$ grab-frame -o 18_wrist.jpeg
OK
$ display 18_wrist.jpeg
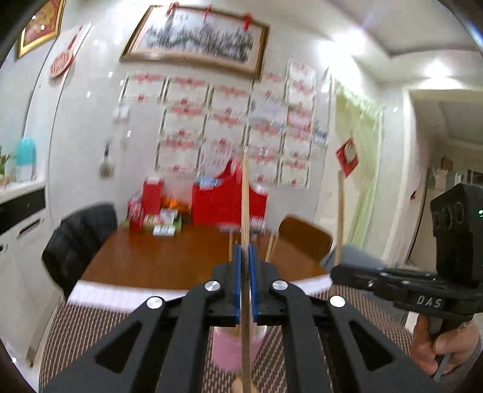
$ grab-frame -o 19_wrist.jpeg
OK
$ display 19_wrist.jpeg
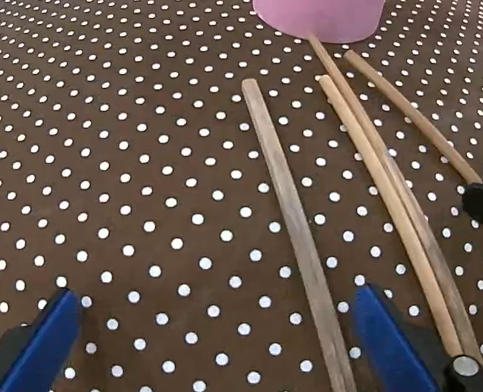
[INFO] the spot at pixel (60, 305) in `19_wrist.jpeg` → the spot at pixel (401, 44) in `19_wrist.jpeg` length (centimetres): 21.4
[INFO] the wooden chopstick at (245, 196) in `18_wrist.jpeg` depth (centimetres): 14.7
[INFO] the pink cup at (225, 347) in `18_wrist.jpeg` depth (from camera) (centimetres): 20.8
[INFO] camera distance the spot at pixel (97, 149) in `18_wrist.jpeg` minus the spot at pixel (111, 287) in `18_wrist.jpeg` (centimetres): 47.8
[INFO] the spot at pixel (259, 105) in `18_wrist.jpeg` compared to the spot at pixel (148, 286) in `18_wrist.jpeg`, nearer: spot at pixel (148, 286) in `18_wrist.jpeg`
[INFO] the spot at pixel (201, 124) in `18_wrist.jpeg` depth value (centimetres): 103.8
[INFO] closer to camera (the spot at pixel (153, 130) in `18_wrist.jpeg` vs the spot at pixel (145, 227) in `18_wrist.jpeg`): spot at pixel (145, 227) in `18_wrist.jpeg`
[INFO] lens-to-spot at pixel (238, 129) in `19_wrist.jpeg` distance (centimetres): 15.3
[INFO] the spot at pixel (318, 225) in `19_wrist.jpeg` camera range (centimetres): 13.1
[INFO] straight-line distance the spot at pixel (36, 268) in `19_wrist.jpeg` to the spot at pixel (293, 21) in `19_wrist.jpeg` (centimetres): 17.3
